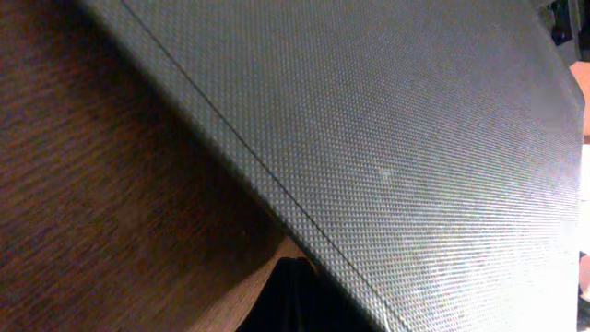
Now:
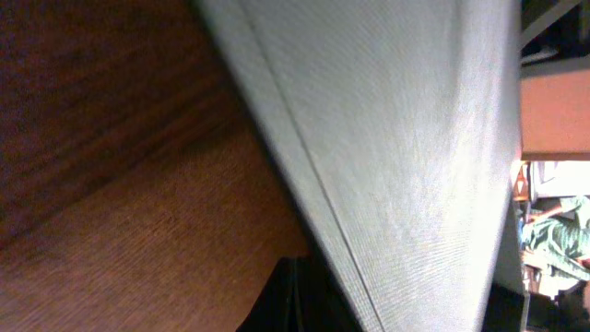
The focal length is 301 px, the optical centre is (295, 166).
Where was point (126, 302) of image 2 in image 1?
[53, 254]
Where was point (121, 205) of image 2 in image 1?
[40, 56]
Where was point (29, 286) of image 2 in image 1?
out of view
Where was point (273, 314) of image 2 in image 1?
on the gripper
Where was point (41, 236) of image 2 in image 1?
out of view
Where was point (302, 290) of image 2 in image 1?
on the gripper
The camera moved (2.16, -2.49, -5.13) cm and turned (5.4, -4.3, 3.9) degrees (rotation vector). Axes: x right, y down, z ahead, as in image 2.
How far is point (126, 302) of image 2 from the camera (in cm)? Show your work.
Match in image 1: (53, 254)
Lens distortion: small
Corrected for the turn = (53, 254) rotated by (-5.4, 4.3, -3.9) degrees = (88, 295)
Parallax in x = 88 - 126 = -38 px
Pixels from centre = 88 - 295 = -207 px
Depth = (focal length * move right - pixels from centre * move ahead) / parallax = (301 * 2.16 - (-207) * (-5.13)) / (-38) = (650.16 - 1061.91) / (-38) = -411.75 / (-38) = 10.8 cm
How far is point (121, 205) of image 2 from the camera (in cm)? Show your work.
Match in image 1: (40, 56)
Lens distortion: small
Corrected for the turn = (40, 56) rotated by (-5.4, 4.3, -3.9) degrees = (77, 108)
Parallax in y = 108 - 205 = -97 px
Pixels from centre = 108 - 166 = -58 px
Depth = (focal length * move down - pixels from centre * move ahead) / parallax = (301 * (-2.49) - (-58) * (-5.13)) / (-97) = (-749.49 - 297.54) / (-97) = -1047.03 / (-97) = 10.8 cm
